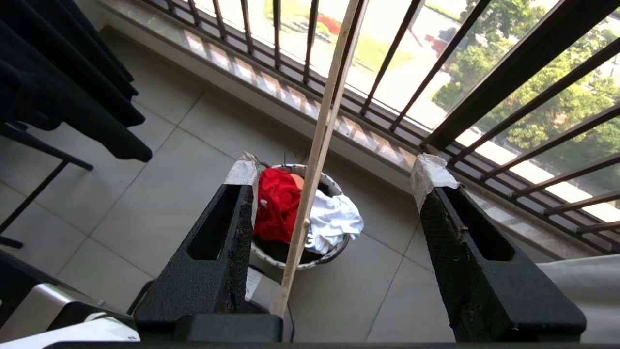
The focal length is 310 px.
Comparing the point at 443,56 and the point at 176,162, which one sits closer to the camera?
the point at 443,56

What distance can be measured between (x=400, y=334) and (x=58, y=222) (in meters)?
1.506

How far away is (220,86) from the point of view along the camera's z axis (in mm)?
1454

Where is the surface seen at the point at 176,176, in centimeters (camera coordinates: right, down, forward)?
(-61.7, 0.4, 141.5)

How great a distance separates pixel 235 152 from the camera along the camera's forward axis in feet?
4.806

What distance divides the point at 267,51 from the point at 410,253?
3.396ft

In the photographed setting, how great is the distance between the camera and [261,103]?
4.501 ft

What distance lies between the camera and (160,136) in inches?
57.66

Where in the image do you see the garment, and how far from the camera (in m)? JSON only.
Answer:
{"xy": [276, 204], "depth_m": 0.938}

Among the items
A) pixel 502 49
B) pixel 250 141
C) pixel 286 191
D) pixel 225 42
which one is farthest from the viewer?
pixel 250 141

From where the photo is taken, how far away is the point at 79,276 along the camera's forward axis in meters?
1.271

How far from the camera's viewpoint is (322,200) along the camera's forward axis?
3.477 ft

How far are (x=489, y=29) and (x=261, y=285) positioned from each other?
97.7 cm

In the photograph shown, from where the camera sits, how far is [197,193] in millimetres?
1396

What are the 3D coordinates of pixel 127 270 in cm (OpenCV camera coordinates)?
(-76.5, 39.3, 128.8)

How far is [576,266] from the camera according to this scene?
25.69 inches

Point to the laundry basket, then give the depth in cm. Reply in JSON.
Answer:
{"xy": [334, 186], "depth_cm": 109.6}

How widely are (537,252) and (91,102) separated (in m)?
1.507

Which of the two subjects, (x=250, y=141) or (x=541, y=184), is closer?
(x=541, y=184)
